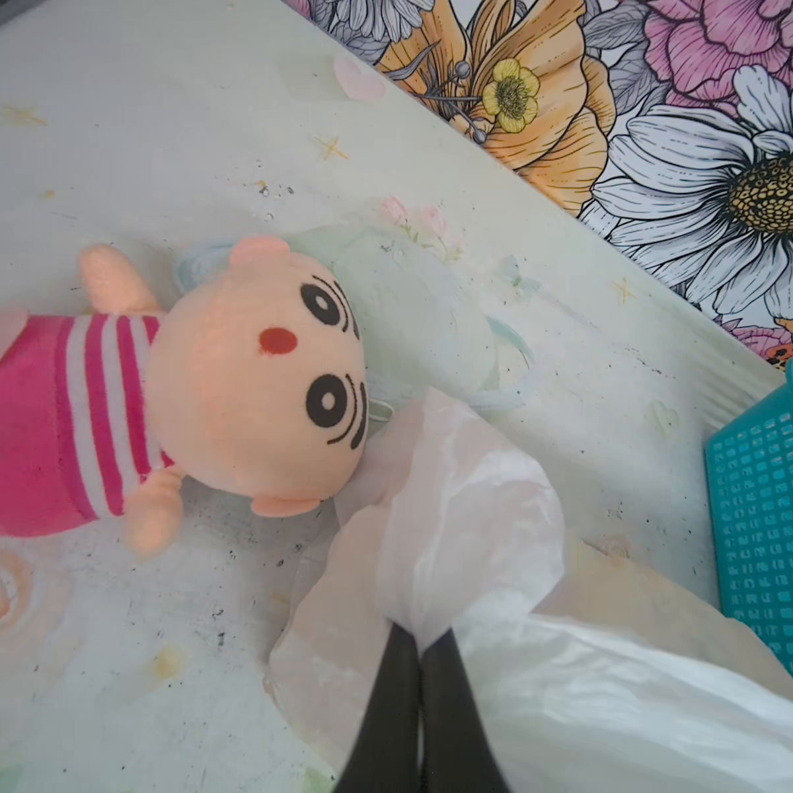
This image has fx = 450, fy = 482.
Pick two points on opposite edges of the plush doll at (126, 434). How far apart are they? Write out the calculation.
Real size ~ 12.3 cm
Edges: (118, 251), (132, 546)
Size in the image = sqrt((132 - 118)**2 + (546 - 251)**2) = 295 px
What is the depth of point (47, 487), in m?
0.167
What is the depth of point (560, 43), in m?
0.403
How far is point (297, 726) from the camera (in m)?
0.200
